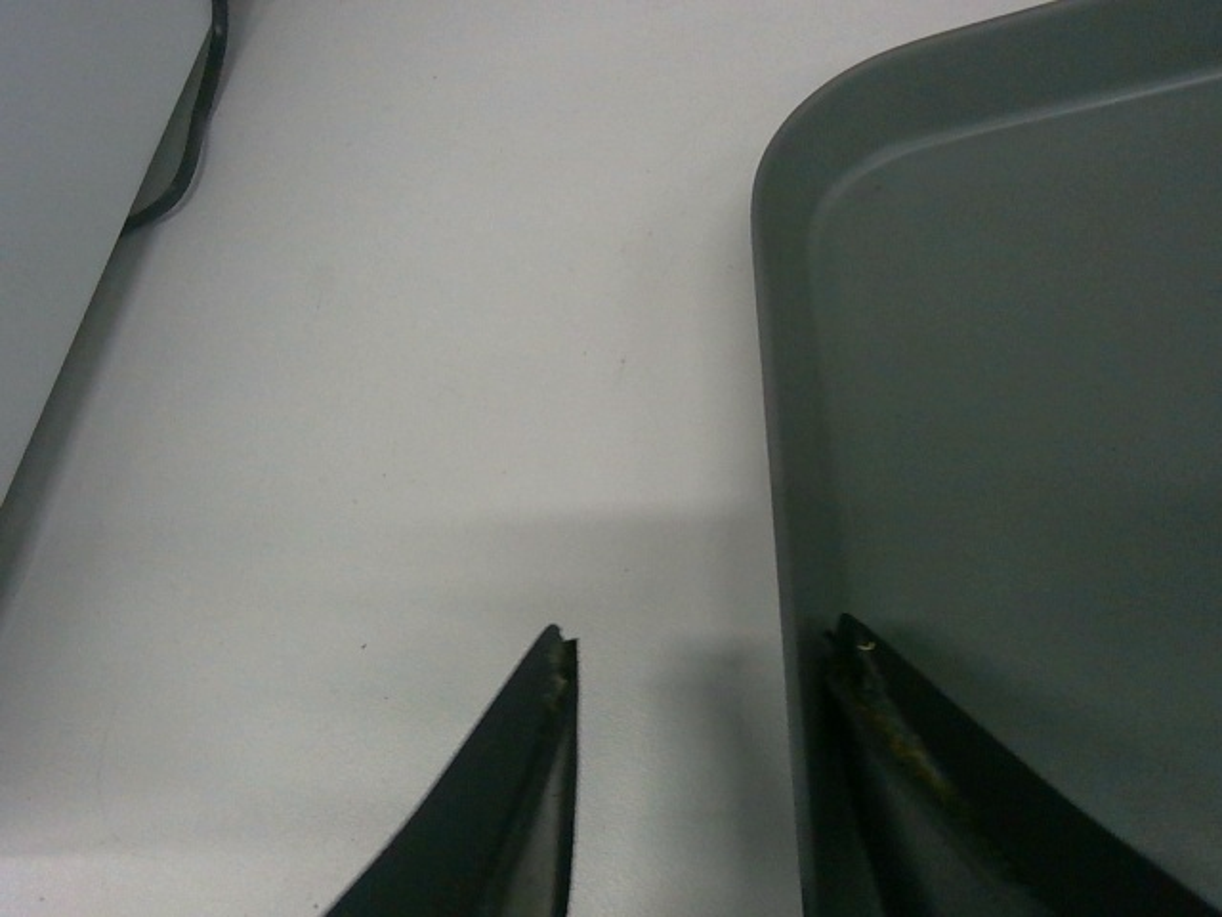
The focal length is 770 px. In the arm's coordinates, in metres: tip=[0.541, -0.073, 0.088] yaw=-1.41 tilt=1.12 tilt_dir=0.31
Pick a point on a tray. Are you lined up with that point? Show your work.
Tray: at (986, 214)
Going straight down, the gripper lands at: (729, 693)
Offset right in the picture ≈ 0.054 m
Offset up in the picture ≈ 0.073 m
Picture right, in the arm's axes = (cos(yaw), sin(yaw)) = (cos(-1.41), sin(-1.41)) = (0.160, -0.987)
Picture up, in the arm's axes = (-sin(yaw), cos(yaw)) = (0.987, 0.160)
Move = offset right × picture right + offset up × picture up = 0.054 × (0.160, -0.987) + 0.073 × (0.987, 0.160) = (0.081, -0.042) m
Goal = tip + move = (0.541, -0.073) + (0.081, -0.042) = (0.622, -0.115) m
Length of the move = √(0.081² + (-0.042)²) = 0.091 m
Lined up (within 0.02 m)? 0.091 ≥ 0.02, so no
